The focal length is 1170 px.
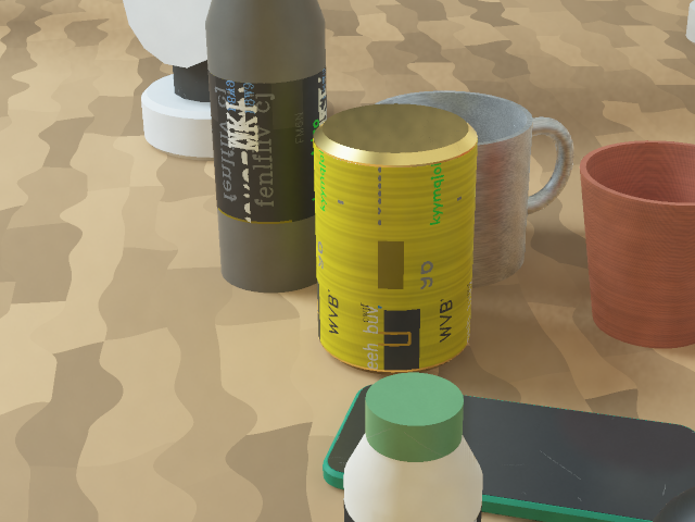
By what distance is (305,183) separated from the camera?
60.2 cm

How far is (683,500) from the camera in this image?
1.247 ft

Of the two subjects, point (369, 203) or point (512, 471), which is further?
point (369, 203)

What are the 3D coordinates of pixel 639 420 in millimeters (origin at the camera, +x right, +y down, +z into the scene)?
(123, 67, 497)

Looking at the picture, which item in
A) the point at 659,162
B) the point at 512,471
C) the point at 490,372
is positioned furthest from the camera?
the point at 659,162

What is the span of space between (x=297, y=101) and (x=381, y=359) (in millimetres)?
137

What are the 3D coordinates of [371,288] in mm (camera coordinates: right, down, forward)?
(11, 12, 525)

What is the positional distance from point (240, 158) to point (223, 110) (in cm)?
2.5

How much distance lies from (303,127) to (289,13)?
0.058m

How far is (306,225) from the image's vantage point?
2.010ft

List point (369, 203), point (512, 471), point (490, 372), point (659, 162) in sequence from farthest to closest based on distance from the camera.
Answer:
point (659, 162), point (490, 372), point (369, 203), point (512, 471)

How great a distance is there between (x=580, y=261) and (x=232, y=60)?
0.225 m

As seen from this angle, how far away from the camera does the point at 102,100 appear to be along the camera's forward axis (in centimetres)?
91.6

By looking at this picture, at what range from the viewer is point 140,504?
0.463 m

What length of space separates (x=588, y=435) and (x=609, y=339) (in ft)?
0.321

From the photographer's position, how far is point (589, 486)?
45.6 cm

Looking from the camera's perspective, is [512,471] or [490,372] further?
[490,372]

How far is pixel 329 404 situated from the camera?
1.725 ft

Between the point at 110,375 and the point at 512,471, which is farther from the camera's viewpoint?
the point at 110,375

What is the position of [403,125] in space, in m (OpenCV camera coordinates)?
(0.025, -0.061, 0.530)

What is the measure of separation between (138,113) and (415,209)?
43.3 centimetres

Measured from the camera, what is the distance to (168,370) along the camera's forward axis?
553 millimetres

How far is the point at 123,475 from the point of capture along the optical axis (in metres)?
0.479
